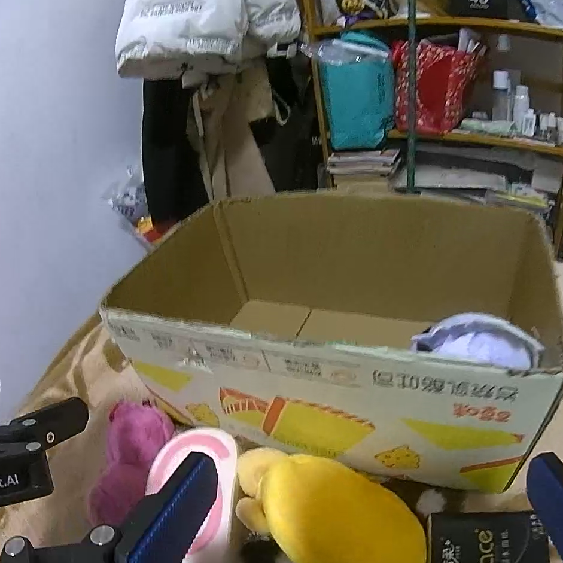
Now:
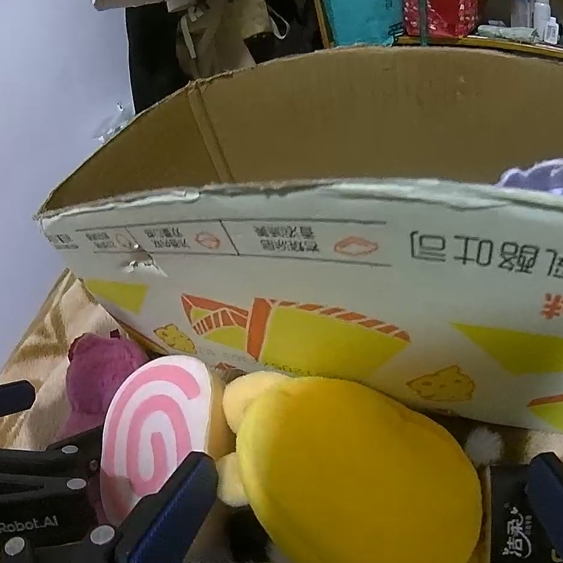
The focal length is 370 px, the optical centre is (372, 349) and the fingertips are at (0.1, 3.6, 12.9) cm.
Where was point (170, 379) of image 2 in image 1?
[206, 445]
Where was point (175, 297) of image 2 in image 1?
[214, 387]
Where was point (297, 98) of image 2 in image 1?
[300, 227]
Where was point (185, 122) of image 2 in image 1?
[209, 233]
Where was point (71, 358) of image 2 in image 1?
[112, 419]
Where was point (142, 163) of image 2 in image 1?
[177, 267]
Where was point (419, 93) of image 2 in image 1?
[394, 229]
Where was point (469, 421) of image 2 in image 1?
[420, 484]
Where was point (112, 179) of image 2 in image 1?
[155, 279]
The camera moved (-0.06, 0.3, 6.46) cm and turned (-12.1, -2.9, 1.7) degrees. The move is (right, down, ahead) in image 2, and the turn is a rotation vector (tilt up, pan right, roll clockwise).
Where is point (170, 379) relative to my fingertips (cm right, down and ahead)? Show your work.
Same point in image 1: (206, 445)
Lens distortion: large, but it has little effect on this depth
With the camera's turn undone = (206, 445) rotated by (12.1, 2.9, -1.7) degrees = (235, 368)
Disparity in x = 235 − 170 = 65 px
Pixels from centre = 235 − 372 = -137 px
Depth = (focal length × move right − pixels from centre × move ahead) ÷ disparity = (370 × (-0.06) − (-137) × 6.46) ÷ 65 = (-22.2 − (-885.02)) ÷ 65 = 862.82 ÷ 65 = 13.3 cm
Right of the camera ≈ -8.1 cm
Down from the camera ≈ 1.2 cm
From the fingertips = (right, down, depth) − fingertips = (-8.1, 1.2, 13.3) − (0.1, 3.6, 12.9) = (-8.2, -2.4, 0.4) cm
Would closing now pinch that exact spot? no
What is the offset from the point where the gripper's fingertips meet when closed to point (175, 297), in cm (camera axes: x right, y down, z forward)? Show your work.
Same point in image 1: (214, 387)
Lens distortion: too large to triangulate
Estimated depth ≈ 12.6 cm
Right of the camera ≈ -7.5 cm
Down from the camera ≈ -2.0 cm
From the fingertips = (right, down, depth) − fingertips = (-7.5, -2.0, 12.6) − (0.1, 3.6, 12.9) = (-7.6, -5.6, -0.3) cm
Would closing now pinch that exact spot? no
